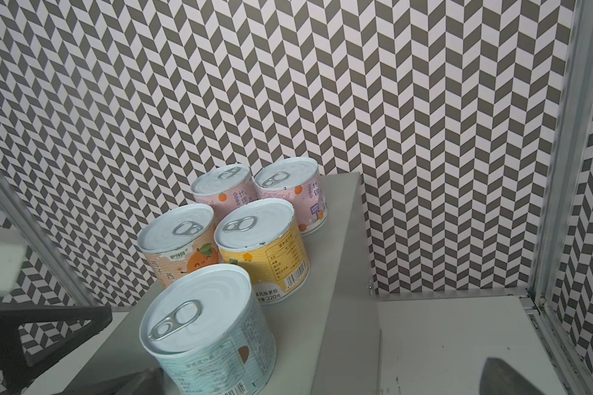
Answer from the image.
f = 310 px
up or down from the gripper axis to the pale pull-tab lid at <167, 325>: down
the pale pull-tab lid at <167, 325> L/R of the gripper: left
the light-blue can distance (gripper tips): 4.5 inches
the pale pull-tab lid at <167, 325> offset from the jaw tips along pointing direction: 3.4 inches
